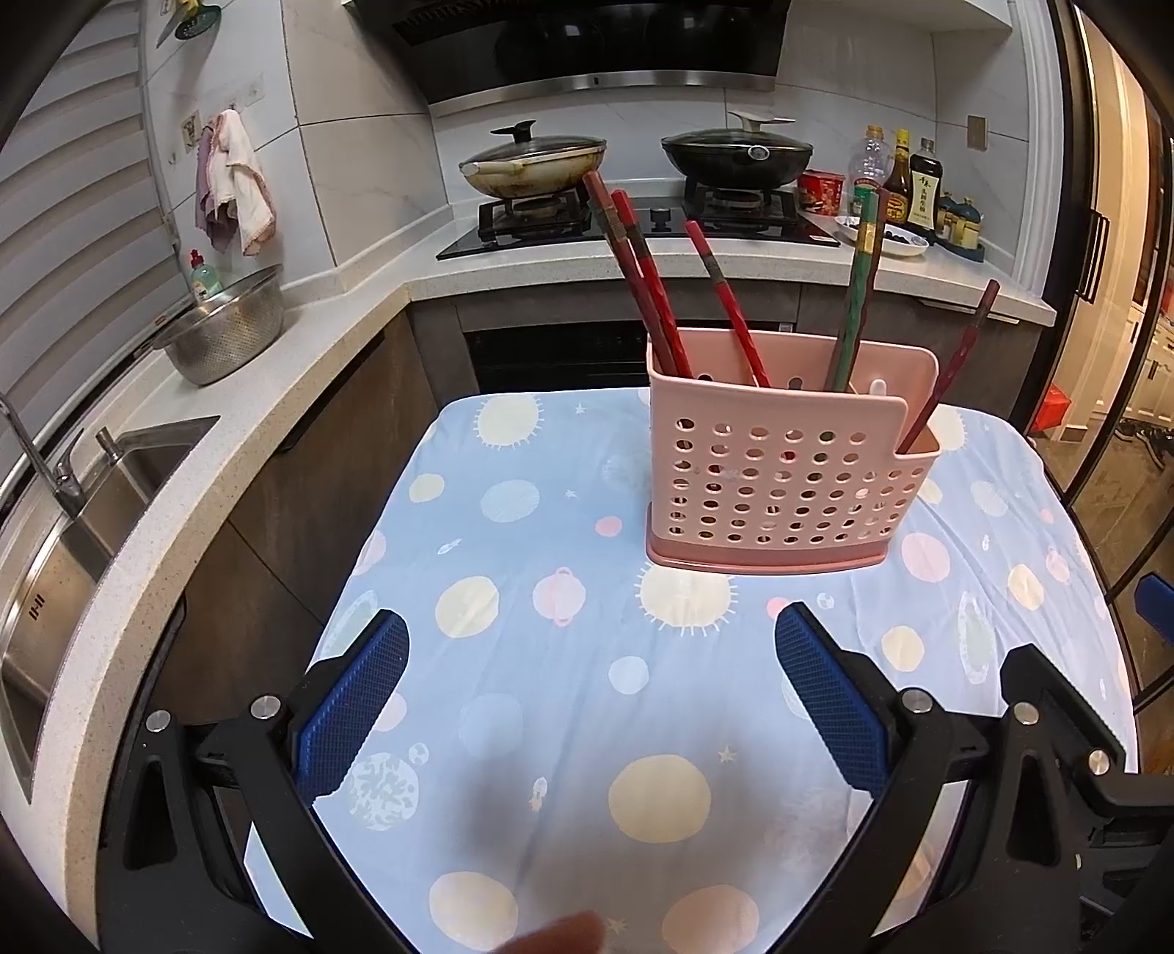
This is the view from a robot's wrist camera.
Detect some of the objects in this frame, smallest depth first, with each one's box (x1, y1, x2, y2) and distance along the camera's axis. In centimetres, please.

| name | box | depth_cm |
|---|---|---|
| red chopstick | [583, 170, 679, 376] | 19.1 |
| red chopstick | [611, 189, 693, 378] | 22.0 |
| green chopstick | [823, 190, 880, 393] | 22.8 |
| red chopstick | [685, 219, 771, 387] | 22.9 |
| pink plastic basket | [646, 329, 940, 574] | 22.9 |
| white plate | [836, 215, 930, 258] | 57.7 |
| black wok | [662, 111, 812, 190] | 62.6 |
| clear plastic bottle | [844, 125, 893, 216] | 78.5 |
| black gas stove | [437, 181, 839, 260] | 83.3 |

